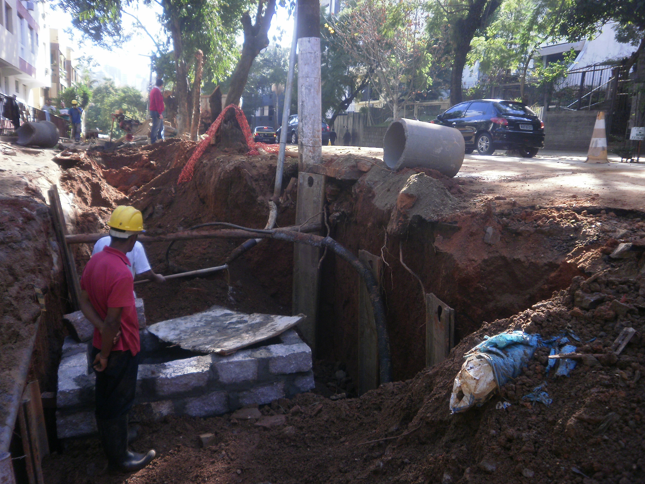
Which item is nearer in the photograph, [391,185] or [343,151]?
[391,185]

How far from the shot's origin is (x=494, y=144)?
463 inches

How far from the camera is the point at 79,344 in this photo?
12.7ft

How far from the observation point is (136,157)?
11.9 m

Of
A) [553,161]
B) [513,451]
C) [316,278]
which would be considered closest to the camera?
[513,451]

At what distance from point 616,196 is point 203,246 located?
5.56 m

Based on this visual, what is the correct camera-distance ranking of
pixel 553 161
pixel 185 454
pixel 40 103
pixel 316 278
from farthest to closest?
pixel 40 103 → pixel 553 161 → pixel 316 278 → pixel 185 454

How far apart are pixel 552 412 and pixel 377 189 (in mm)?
3695

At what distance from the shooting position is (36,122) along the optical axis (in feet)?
32.8

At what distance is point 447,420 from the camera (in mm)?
2387

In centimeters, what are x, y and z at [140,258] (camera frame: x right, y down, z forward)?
(-156, 14, 393)

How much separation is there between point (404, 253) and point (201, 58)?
10.4m

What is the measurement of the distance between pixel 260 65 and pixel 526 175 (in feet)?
127

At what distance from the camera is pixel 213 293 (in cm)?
602

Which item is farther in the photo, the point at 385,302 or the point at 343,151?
the point at 343,151

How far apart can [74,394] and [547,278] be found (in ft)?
11.6

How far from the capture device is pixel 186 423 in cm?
358

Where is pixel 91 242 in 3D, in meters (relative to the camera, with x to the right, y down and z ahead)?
(-2.32, 0.00, 4.60)

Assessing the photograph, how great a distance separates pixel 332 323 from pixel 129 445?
11.7 feet

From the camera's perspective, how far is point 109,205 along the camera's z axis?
28.2 ft

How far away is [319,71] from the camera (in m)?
6.49

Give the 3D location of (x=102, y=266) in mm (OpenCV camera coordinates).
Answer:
(-1441, 158, 2995)

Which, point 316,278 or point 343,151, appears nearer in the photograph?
point 316,278
